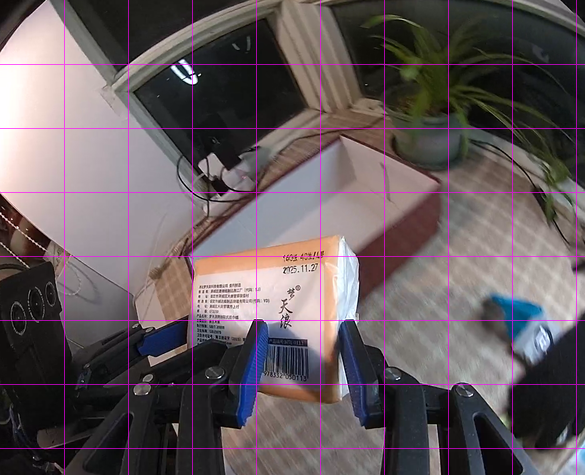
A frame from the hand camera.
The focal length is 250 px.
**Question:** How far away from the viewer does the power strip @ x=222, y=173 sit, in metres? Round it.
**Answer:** 0.52 meters

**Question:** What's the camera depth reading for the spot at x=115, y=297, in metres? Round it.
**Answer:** 0.49 meters

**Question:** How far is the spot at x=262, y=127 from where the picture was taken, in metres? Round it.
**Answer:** 0.61 meters

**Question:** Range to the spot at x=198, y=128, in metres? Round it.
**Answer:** 0.51 meters

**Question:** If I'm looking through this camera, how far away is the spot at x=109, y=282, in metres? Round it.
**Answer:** 0.47 meters

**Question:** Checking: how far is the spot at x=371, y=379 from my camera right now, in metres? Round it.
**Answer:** 0.07 meters

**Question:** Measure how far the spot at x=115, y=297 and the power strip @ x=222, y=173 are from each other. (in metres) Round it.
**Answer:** 0.41 meters

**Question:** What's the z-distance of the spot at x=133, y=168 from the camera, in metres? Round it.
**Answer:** 0.41 meters

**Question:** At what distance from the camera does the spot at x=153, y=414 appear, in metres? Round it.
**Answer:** 0.05 meters

